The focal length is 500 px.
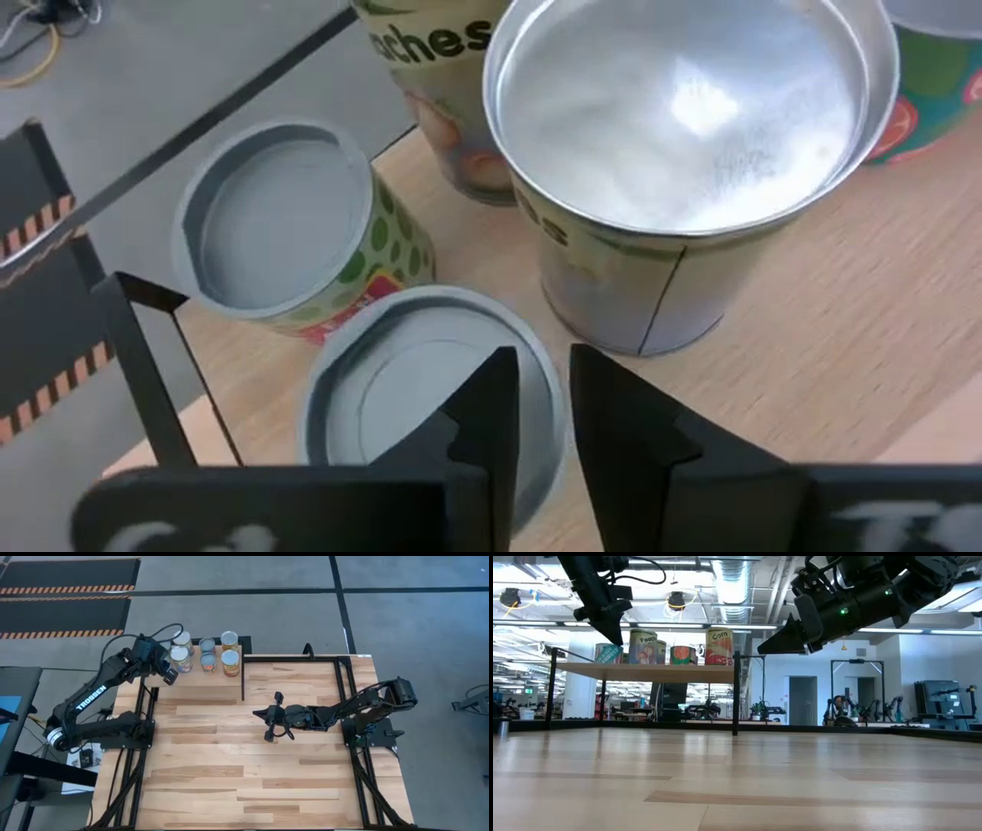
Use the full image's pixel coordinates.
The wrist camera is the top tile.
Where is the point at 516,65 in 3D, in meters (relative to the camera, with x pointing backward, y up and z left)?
(-0.096, 0.042, -0.004)

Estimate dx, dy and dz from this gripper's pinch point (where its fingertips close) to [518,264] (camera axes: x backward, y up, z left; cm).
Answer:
(-8.0, 2.5, 0.2)

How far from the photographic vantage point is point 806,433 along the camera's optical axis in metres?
0.15

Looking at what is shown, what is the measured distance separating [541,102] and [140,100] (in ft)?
7.12

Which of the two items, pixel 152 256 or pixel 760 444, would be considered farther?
pixel 152 256

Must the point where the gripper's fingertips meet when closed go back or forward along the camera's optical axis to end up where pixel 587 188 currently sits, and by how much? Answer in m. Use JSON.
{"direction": "back", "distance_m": 0.024}

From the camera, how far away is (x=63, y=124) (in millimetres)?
1776

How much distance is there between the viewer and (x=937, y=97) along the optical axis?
139 millimetres

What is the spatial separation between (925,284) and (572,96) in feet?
0.49

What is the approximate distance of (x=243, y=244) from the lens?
148 mm

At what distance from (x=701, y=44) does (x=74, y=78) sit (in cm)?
248.9

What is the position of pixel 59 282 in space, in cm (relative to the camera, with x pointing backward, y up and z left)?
(-148.4, -0.6, 131.9)

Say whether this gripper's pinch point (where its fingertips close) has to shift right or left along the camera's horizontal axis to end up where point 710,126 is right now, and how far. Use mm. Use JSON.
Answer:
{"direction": "right", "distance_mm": 27}

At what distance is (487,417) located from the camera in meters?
0.07

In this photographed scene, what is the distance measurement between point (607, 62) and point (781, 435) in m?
0.13

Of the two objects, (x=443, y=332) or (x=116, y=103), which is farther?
(x=116, y=103)

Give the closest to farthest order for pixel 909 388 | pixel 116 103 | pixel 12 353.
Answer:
1. pixel 909 388
2. pixel 12 353
3. pixel 116 103

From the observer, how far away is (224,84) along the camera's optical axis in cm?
168.9

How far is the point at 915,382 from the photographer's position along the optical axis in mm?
152

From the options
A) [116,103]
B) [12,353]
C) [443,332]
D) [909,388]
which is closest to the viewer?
[443,332]

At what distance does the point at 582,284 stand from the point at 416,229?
0.259ft

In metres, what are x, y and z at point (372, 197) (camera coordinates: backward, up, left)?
(-0.139, 0.024, 0.035)

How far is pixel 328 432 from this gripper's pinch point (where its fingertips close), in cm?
5.7

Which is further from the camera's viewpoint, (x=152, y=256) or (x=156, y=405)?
(x=152, y=256)

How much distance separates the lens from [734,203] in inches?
3.13

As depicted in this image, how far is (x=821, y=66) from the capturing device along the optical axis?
8.6 centimetres

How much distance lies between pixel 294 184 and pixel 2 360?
6.202 feet
